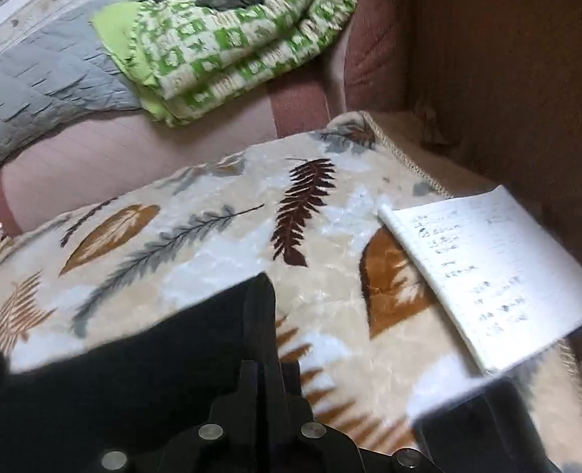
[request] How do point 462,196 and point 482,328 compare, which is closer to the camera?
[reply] point 482,328
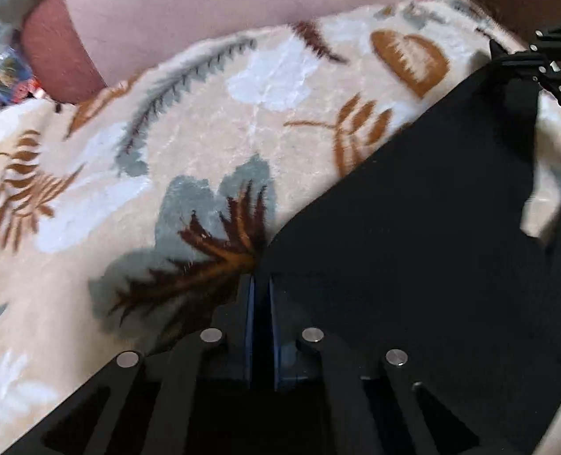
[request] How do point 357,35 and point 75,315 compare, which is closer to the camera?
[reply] point 75,315
